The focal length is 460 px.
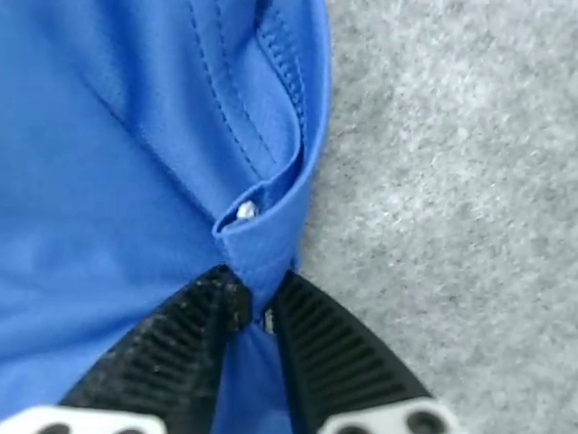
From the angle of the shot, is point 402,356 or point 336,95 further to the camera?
point 402,356

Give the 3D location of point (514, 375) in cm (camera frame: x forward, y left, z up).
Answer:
(14.2, -6.8, -4.8)

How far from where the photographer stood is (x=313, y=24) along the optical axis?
0.337 ft

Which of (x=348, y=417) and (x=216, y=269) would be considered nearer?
(x=348, y=417)

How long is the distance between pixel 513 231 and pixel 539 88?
1.49 inches

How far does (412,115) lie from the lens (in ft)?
0.385

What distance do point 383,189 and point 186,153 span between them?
51mm

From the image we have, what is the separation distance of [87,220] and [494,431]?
136 mm

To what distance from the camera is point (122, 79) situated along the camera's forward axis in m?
0.109

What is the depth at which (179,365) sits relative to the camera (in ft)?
0.303

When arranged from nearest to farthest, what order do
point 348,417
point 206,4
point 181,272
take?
1. point 348,417
2. point 206,4
3. point 181,272

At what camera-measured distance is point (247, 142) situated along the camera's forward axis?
0.369 ft

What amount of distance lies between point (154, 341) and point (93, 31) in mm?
71

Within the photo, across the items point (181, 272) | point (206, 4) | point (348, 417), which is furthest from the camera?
point (181, 272)

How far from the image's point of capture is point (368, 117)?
0.117m

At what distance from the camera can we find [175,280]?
0.127 meters

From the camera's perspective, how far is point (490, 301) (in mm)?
134

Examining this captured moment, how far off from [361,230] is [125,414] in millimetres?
72

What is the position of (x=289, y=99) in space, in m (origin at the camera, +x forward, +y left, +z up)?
(0.109, 0.000, 0.028)

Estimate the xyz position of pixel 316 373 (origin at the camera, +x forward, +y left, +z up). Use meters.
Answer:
(0.092, -0.005, -0.031)

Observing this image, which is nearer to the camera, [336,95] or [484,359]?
[336,95]

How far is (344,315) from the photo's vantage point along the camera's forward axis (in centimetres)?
10.7

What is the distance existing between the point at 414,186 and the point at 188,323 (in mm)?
67
